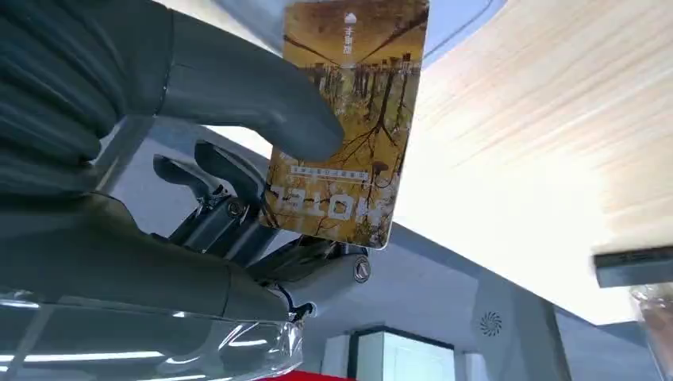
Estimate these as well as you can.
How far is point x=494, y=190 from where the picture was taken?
26.8 centimeters
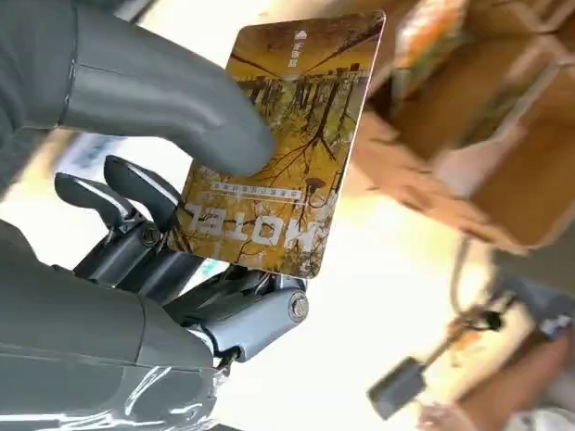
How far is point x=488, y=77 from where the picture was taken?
24.5 centimeters
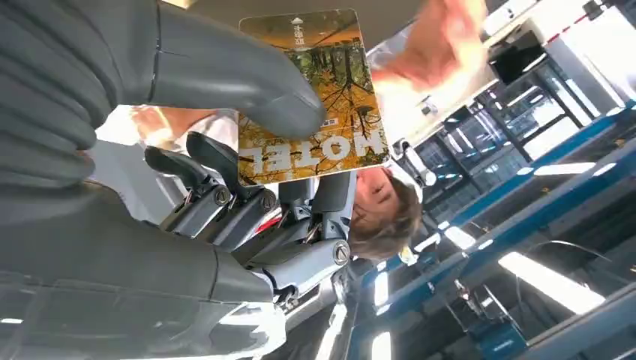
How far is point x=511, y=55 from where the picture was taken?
269.8 centimeters
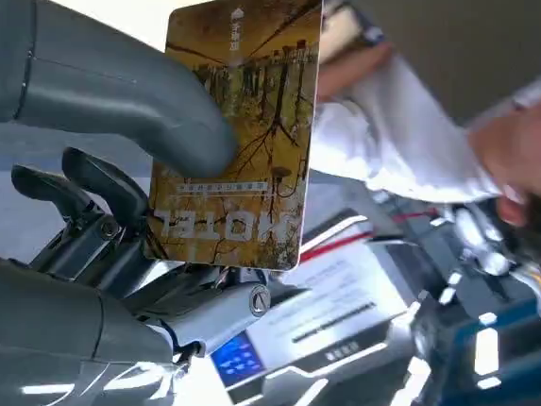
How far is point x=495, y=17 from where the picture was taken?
33.9 centimeters
